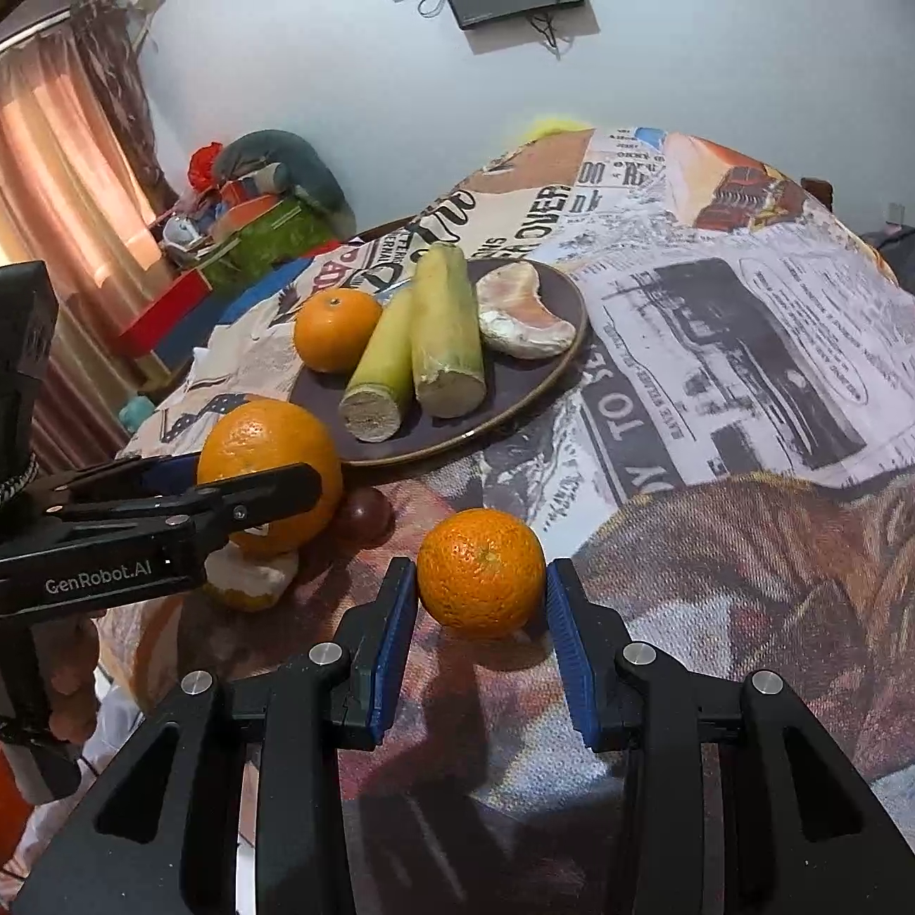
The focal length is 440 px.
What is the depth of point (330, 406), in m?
0.26
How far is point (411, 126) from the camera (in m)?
1.19
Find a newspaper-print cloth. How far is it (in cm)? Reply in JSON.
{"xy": [737, 367], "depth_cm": 18.6}
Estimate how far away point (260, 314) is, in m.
0.44
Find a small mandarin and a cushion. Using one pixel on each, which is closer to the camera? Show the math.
Small mandarin: pixel (481, 574), depth ≈ 11.0 cm
Cushion: pixel (312, 167), depth ≈ 129.7 cm
Compare the depths: 11.0 < 129.7
Answer: small mandarin
